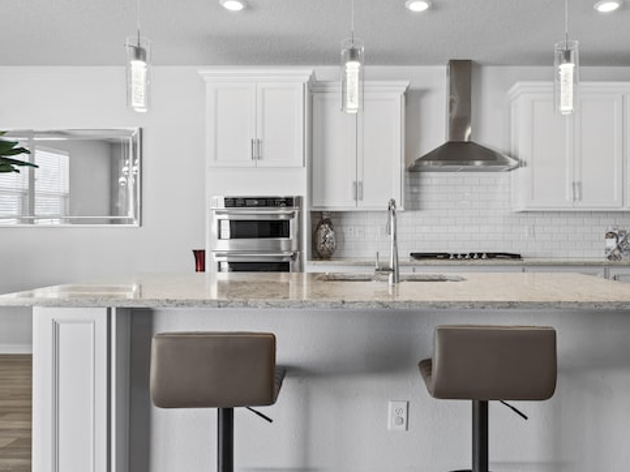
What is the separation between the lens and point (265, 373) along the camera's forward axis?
1931 mm

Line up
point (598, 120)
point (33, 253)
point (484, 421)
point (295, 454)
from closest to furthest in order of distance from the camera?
point (484, 421), point (295, 454), point (598, 120), point (33, 253)

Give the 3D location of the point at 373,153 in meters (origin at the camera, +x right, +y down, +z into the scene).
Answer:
(0.50, -0.71, 4.81)

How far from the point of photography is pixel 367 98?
4.80 m

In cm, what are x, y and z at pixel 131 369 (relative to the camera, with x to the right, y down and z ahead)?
(-76, 55, 242)

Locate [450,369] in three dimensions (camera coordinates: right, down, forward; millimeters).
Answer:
(459, 452, 1905)

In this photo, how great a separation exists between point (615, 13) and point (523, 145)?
1.28 meters

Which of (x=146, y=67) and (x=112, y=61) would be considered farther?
(x=112, y=61)

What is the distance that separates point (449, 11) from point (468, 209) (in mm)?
1938

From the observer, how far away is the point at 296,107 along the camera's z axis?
4.64m

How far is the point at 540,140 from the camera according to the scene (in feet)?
15.5

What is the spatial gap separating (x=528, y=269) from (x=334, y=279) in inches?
91.0

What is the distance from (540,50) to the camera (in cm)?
462

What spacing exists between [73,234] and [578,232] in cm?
468

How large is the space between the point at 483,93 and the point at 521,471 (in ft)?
12.1

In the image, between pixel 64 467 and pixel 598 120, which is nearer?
pixel 64 467

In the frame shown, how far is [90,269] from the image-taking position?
18.0ft

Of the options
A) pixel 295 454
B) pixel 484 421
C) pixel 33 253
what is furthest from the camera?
pixel 33 253

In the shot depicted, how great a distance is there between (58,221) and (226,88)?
6.98ft

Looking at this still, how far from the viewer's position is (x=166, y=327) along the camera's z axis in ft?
7.94

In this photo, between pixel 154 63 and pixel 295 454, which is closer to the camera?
pixel 295 454

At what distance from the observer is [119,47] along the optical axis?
480 centimetres

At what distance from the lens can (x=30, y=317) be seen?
5343 millimetres
